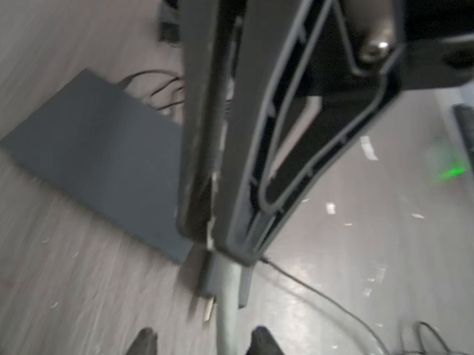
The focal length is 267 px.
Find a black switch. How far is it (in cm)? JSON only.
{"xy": [95, 150], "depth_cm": 21.3}
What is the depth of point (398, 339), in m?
0.234
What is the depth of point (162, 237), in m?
0.196
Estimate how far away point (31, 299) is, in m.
0.182
